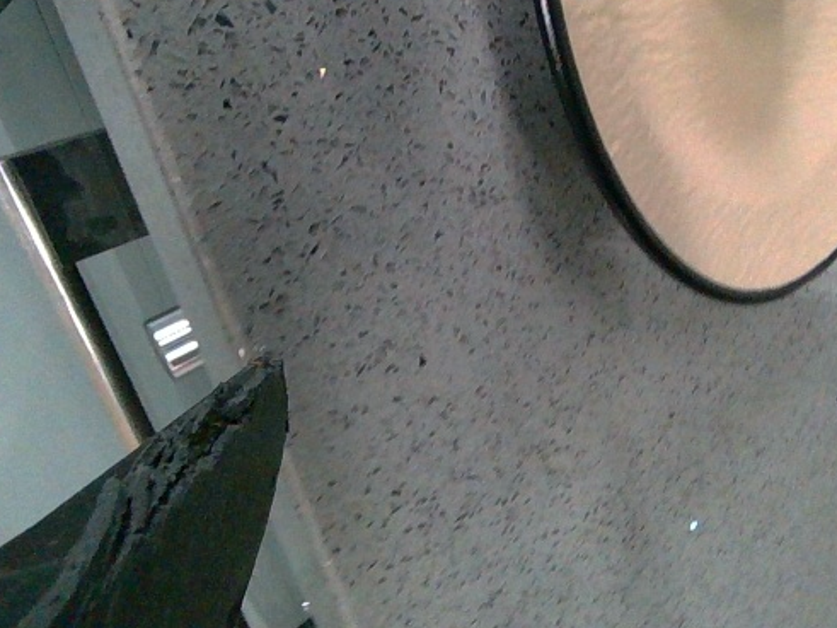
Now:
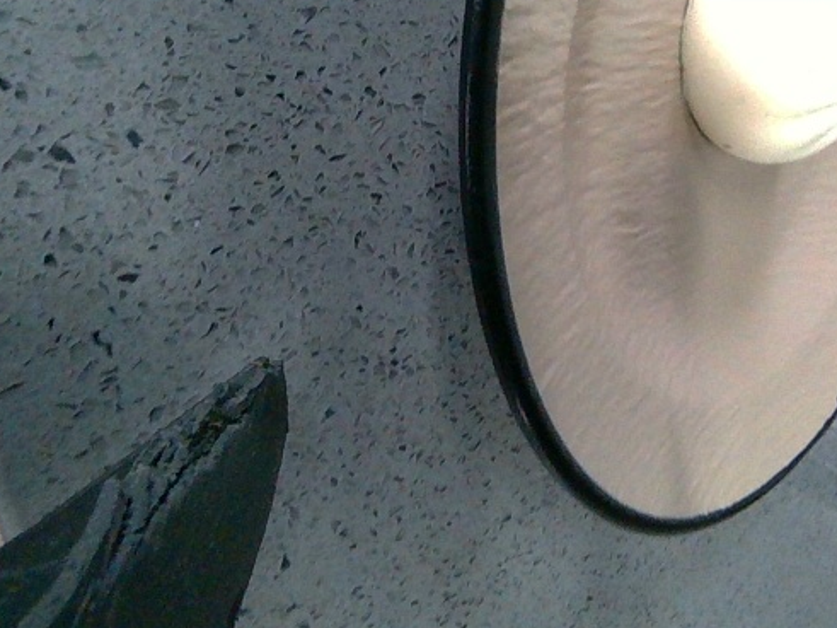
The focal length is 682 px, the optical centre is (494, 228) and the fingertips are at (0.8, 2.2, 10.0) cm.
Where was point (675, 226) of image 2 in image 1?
[699, 54]
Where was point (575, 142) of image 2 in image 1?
out of view
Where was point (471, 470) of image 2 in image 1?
[556, 290]
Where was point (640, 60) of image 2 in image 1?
out of view
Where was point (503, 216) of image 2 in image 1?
[564, 7]
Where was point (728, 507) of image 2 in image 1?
[779, 287]
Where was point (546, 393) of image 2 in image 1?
[615, 159]
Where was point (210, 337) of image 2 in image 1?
[343, 167]
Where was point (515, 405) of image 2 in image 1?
[589, 178]
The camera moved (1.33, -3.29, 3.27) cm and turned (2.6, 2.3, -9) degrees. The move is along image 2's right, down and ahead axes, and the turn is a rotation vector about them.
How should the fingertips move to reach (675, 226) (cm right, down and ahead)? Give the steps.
Same point in image 1: (699, 54)
Lens distortion: small
With the camera's turn undone = (699, 54) rotated by (-2.6, -2.3, 9) degrees = (689, 120)
Parallax in y = 120 - 226 = -106 px
Pixels from centre = 120 - 228 = -108 px
Depth = (focal length * move down - pixels from centre * move ahead) / parallax = (682 * (-3.29) - (-108) * 3.27) / (-106) = (-2243.78 - (-353.16)) / (-106) = -1890.62 / (-106) = 17.8 cm
Right of the camera = (x - centre x) * depth / focal length = (675 - 494) * 17.8 / 682 = 4.7 cm
Down from the camera = (y - centre y) * depth / focal length = (226 - 228) * 17.8 / 682 = -0.1 cm
Offset = (right, down, depth) - fingertips = (4.7, -0.1, 17.8) - (0.8, 2.2, 10.0) = (3.9, -2.3, 7.8) cm
Would closing now pinch that exact spot? no
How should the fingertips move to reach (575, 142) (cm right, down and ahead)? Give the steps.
Same point in image 1: out of view, so can't triangulate
Depth: about 14.8 cm
Right of the camera = (x - centre x) * depth / focal length = (575 - 494) * 14.8 / 682 = 1.8 cm
Down from the camera = (y - centre y) * depth / focal length = (142 - 228) * 14.8 / 682 = -1.9 cm
Offset = (right, down, depth) - fingertips = (1.8, -1.9, 14.8) - (0.8, 2.2, 10.0) = (1.0, -4.1, 4.8) cm
Would closing now pinch that exact spot? no
